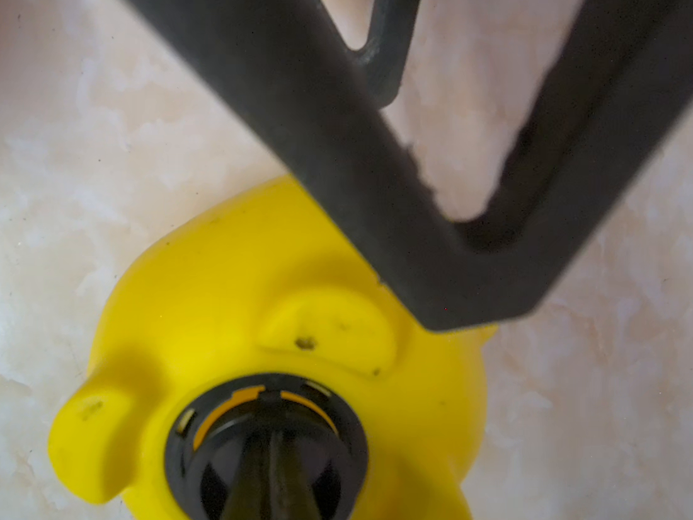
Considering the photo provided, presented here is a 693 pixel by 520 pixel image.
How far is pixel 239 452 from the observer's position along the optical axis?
0.09 m

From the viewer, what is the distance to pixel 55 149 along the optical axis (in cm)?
14.5

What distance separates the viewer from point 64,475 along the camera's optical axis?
86 mm

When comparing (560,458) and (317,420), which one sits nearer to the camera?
(317,420)

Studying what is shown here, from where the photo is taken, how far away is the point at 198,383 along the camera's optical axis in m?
0.09

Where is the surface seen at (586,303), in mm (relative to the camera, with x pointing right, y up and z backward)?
(122, -19, -253)

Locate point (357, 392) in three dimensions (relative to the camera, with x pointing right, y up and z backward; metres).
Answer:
(0.001, -0.027, -0.099)

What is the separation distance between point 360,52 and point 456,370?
0.08 meters

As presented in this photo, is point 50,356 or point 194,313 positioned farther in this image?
point 50,356

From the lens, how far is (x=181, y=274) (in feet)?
0.31

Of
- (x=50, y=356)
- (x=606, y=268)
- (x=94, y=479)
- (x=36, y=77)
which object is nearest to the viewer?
(x=94, y=479)

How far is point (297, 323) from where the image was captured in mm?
85

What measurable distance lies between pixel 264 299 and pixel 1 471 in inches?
6.54

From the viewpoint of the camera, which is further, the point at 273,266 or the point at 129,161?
the point at 129,161

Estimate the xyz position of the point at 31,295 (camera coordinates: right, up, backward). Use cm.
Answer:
(-12.7, -1.4, -15.4)

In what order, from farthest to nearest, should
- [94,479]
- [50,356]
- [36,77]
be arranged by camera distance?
[50,356] → [36,77] → [94,479]

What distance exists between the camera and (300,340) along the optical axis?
8.7 centimetres

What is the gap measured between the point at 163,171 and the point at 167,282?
0.09m

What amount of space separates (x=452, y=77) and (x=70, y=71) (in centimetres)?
16.5

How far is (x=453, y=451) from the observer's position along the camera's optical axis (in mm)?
112

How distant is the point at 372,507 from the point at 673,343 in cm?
24.2

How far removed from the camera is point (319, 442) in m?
0.10

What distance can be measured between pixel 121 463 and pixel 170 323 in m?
0.03
